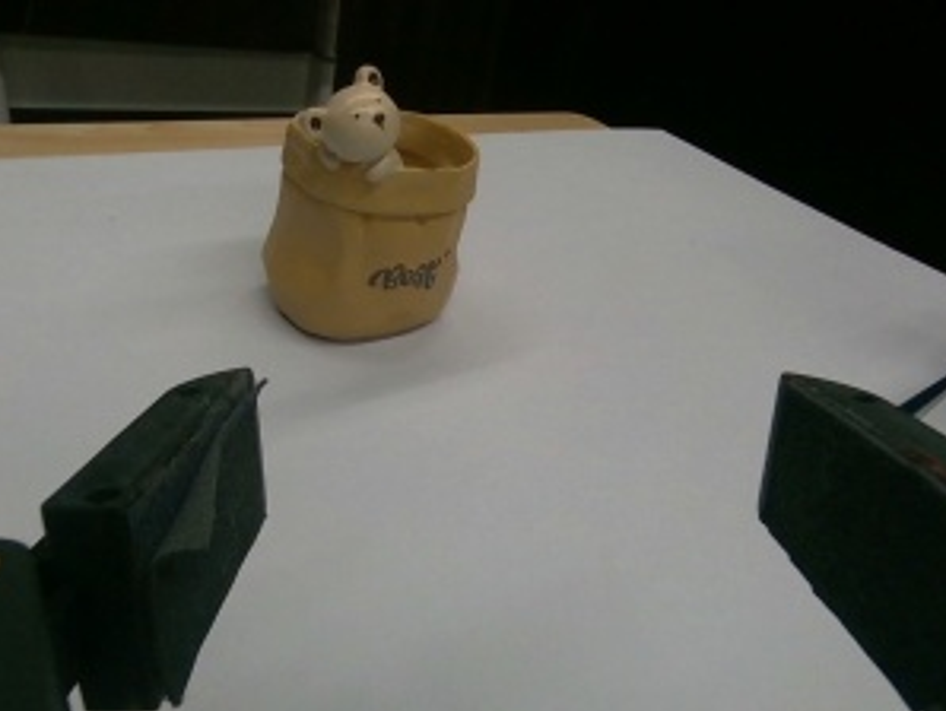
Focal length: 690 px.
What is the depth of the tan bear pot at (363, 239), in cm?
27.8
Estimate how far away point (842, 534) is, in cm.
8.4
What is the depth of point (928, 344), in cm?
42.0
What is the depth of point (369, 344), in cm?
29.6
